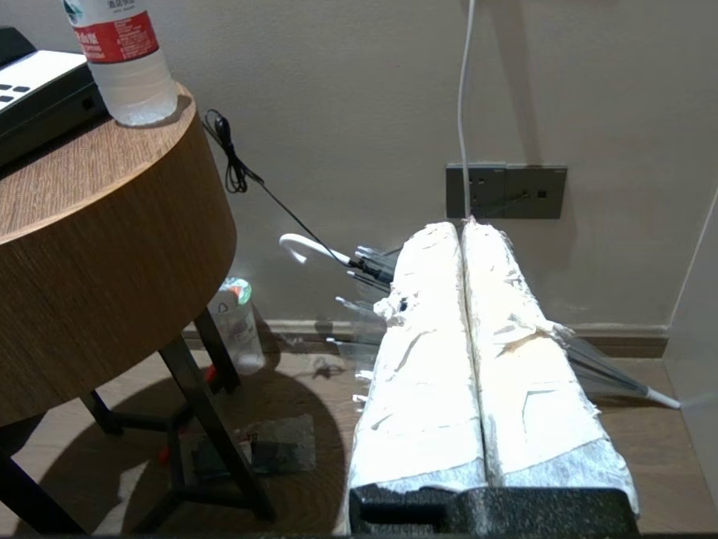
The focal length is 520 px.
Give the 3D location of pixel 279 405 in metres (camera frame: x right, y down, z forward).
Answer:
(-0.145, 0.252, 0.980)

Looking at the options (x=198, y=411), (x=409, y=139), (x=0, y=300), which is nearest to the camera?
(x=0, y=300)

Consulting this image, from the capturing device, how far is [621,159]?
0.715 metres

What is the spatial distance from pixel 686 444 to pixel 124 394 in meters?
1.018

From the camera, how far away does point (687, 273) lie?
827mm

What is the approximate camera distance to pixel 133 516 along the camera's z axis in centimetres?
86.1

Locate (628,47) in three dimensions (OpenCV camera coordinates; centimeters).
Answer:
(33.8, -28.0, 61.8)

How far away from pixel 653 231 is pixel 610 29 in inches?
13.15

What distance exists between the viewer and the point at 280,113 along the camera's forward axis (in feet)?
2.474

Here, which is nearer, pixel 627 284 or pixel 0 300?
pixel 0 300

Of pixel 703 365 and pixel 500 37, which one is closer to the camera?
pixel 500 37

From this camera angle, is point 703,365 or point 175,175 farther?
point 703,365

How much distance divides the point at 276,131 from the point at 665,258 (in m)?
0.655

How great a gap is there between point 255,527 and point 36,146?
2.038 feet

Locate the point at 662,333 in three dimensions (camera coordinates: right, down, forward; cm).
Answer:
(56.5, 11.9, 91.2)

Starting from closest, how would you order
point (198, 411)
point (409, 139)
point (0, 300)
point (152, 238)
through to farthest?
point (0, 300), point (152, 238), point (198, 411), point (409, 139)

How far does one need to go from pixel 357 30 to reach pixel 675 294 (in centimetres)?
69.0

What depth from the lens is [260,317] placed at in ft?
3.436

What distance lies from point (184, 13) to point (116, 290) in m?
0.413

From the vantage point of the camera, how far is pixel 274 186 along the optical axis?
0.839 metres

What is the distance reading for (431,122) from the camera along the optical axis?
2.382 feet

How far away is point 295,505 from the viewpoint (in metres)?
0.835

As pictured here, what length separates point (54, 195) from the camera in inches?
17.55
